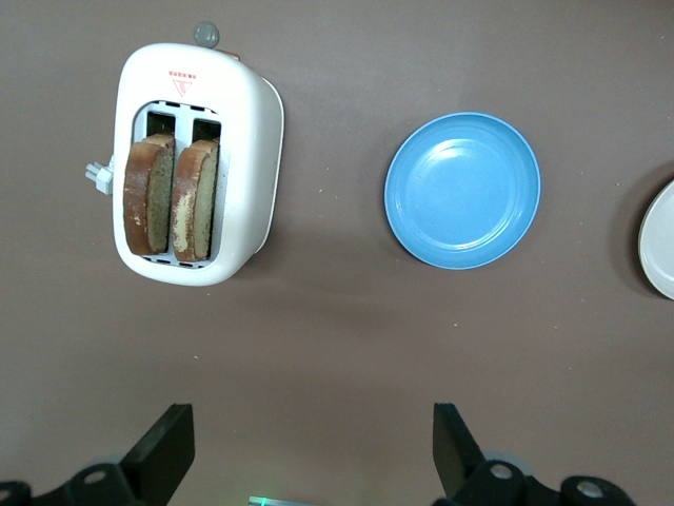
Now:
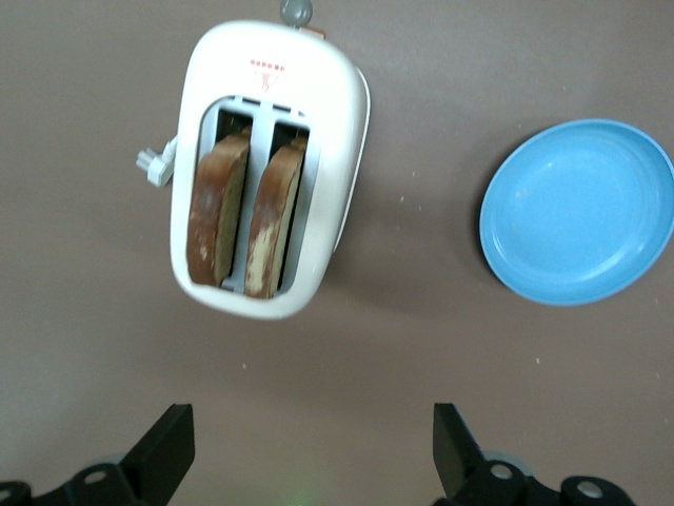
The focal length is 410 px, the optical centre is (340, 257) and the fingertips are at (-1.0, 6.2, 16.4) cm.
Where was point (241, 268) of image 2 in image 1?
[172, 237]
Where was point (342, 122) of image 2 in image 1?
[246, 116]
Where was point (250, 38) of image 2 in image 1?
[167, 55]
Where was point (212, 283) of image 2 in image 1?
[147, 250]
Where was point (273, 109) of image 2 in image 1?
[190, 109]
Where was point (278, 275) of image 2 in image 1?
[206, 245]
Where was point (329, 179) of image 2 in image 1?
[241, 162]
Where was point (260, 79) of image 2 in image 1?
[178, 86]
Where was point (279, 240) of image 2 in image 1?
[198, 207]
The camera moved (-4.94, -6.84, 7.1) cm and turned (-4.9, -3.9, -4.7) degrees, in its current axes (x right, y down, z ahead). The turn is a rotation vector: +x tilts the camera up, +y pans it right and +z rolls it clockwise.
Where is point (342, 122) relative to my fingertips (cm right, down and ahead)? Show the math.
Match in image 1: (246, 116)
Lens distortion: small
With the camera's turn undone = (246, 116) rotated by (4.9, 3.9, 4.7) degrees = (286, 71)
Parallax in x = 286 − 342 = -56 px
Pixels from centre = 286 − 340 = -54 px
Depth = (focal length × move right − pixels from centre × move ahead) / parallax = (410 × (-4.94) − (-54) × 7.1) / (-56) = (-2025.4 − (-383.4)) / (-56) = -1642 / (-56) = 29.3 cm
Right of the camera = (x − centre x) × depth / focal length = (342 − 340) × 29.3 / 410 = 0.1 cm
Down from the camera = (y − centre y) × depth / focal length = (122 − 257) × 29.3 / 410 = -9.6 cm
From the fingertips = (right, down, depth) − fingertips = (0.1, -9.6, 29.3) − (-1.0, 6.2, 16.4) = (1.1, -15.8, 12.9) cm
Between the fingers? no
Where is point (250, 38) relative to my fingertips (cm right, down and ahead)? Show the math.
Match in image 1: (167, 55)
Lens distortion: small
With the camera's turn undone = (167, 55) rotated by (4.9, 3.9, 4.7) degrees = (210, 2)
Parallax in x = 210 − 250 = -40 px
Pixels from centre = 210 − 340 = -130 px
Depth = (focal length × move right − pixels from centre × move ahead) / parallax = (410 × (-4.94) − (-130) × 7.1) / (-40) = (-2025.4 − (-923)) / (-40) = -1102.4 / (-40) = 27.6 cm
Right of the camera ≈ -6.2 cm
Down from the camera ≈ -14.9 cm
From the fingertips = (right, down, depth) − fingertips = (-6.2, -14.9, 27.6) − (-1.0, 6.2, 16.4) = (-5.2, -21.1, 11.2) cm
Between the fingers? no
